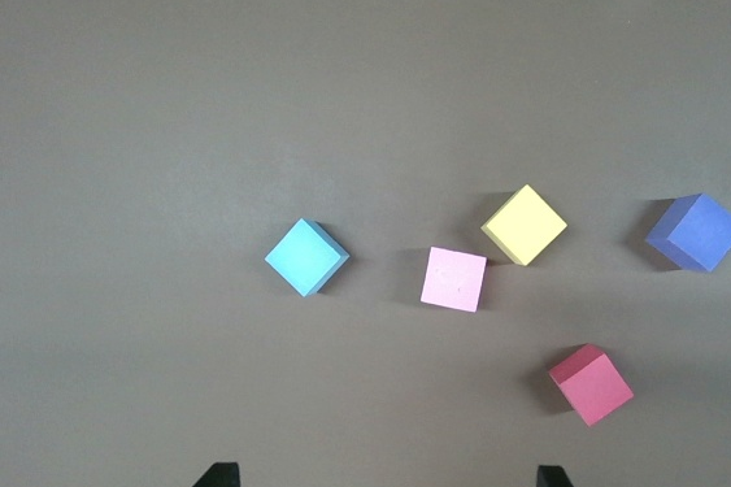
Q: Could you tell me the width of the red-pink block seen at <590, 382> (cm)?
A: 6.3
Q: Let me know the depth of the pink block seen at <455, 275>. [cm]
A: 53.6
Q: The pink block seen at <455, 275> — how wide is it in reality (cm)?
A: 5.9
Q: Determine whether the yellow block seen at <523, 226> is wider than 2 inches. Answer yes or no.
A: Yes.
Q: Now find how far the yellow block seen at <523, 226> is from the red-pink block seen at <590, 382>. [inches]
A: 7.2
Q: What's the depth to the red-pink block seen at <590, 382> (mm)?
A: 547
